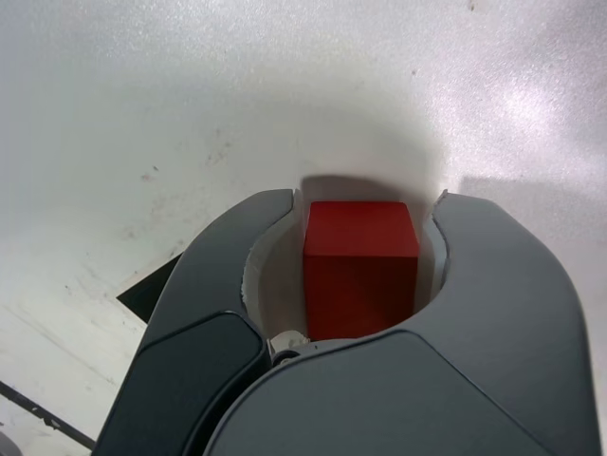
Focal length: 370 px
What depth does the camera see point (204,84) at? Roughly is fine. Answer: approx. 0.14 m
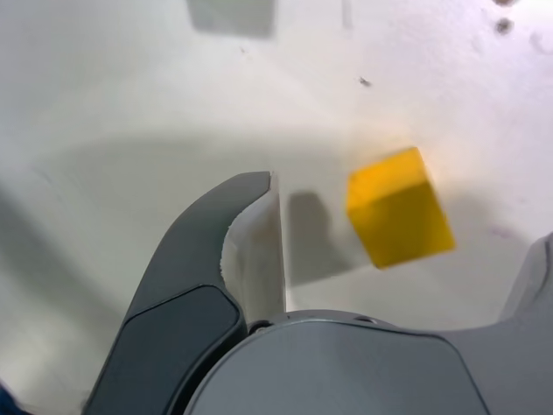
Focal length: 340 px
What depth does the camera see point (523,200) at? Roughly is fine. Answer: approx. 0.18 m
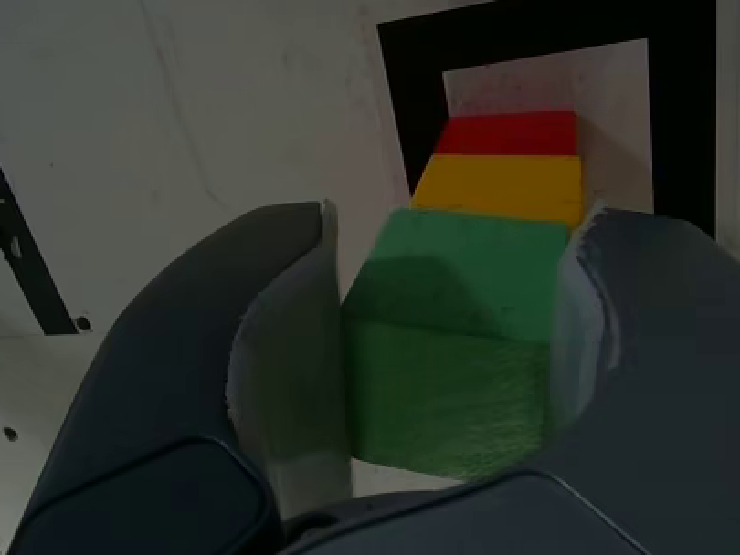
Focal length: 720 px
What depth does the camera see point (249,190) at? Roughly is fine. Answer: approx. 0.27 m
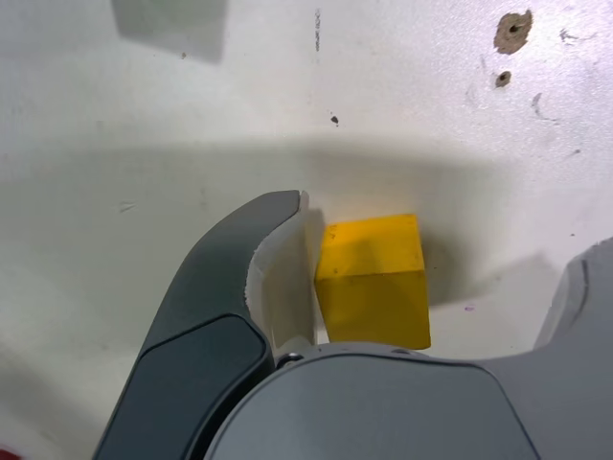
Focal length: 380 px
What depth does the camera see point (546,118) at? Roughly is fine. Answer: approx. 0.13 m
